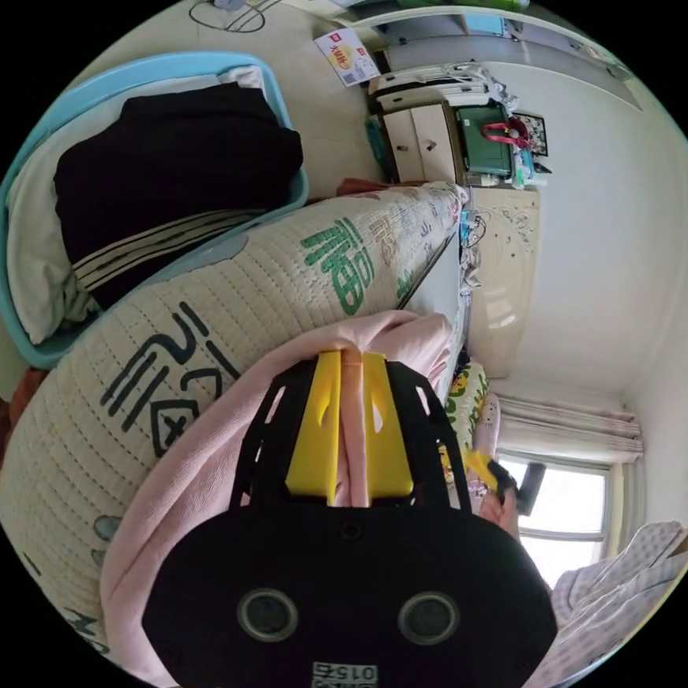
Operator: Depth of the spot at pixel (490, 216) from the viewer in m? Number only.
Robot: 1.34
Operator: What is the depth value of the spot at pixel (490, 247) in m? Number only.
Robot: 1.50
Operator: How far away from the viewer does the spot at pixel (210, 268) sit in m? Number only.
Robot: 0.14
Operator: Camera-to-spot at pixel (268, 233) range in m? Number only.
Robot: 0.18
